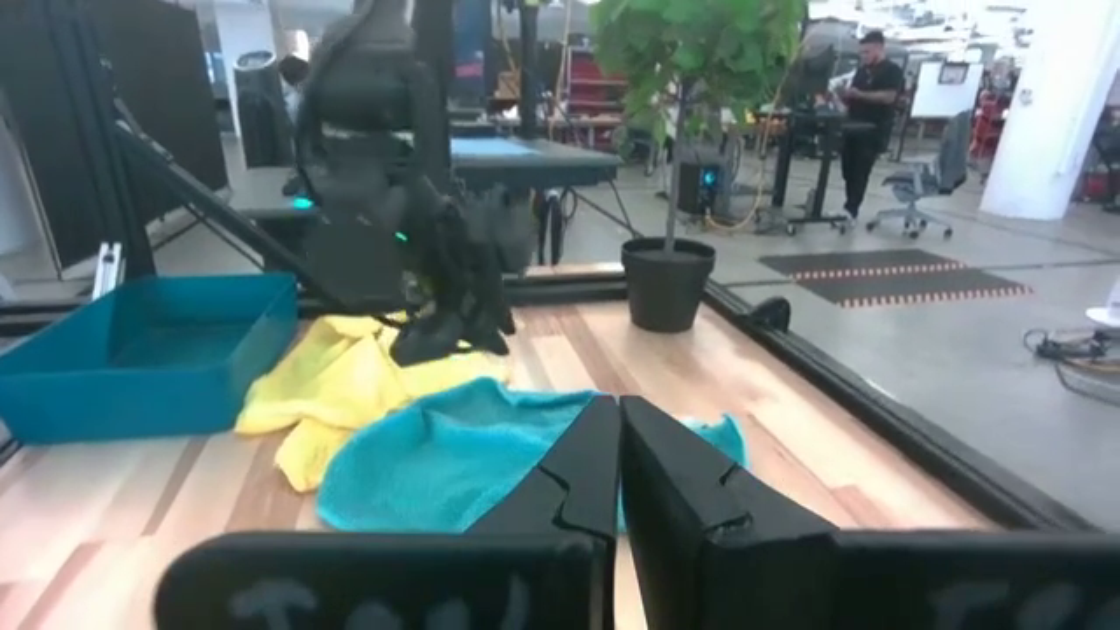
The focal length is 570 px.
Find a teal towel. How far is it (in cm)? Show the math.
Pixel: (429, 466)
Edge pixels: (330, 524), (578, 392)
Apparent span = √((578 − 330)² + (524 − 392)²) = 281 px
True span ≈ 23.5 cm
Depth = focal length × true span ÷ apparent span = 570 × 23.5 ÷ 281 = 47.7 cm
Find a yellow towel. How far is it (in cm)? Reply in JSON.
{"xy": [336, 385], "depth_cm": 53.8}
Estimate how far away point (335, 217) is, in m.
0.34
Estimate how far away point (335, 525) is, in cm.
38.0
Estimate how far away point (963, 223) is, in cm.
509.3
